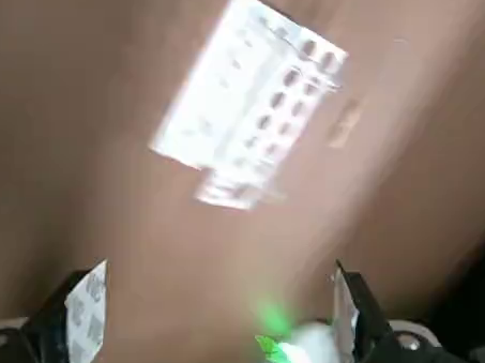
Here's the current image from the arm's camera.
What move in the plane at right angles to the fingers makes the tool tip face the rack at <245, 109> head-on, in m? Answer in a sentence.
The planar move that aligns the end effector with the rack at <245, 109> is 0.006 metres to the right and 0.043 metres up.
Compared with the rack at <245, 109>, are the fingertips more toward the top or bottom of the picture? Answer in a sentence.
The fingertips are nearer the bottom of the picture than the rack at <245, 109>.
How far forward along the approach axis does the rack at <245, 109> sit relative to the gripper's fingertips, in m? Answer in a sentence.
To be level with the rack at <245, 109>, the gripper must still advance 0.434 metres.
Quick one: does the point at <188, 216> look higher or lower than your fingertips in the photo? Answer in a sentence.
The point at <188, 216> is higher in the photo.
